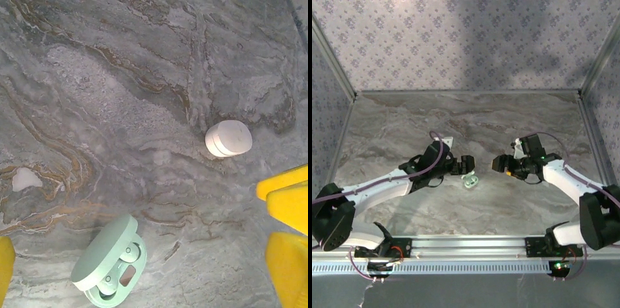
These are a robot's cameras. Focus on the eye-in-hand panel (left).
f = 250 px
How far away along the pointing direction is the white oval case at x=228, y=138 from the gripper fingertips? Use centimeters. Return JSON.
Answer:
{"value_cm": 19.5}
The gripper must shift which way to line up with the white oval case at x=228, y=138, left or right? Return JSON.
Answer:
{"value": "right"}
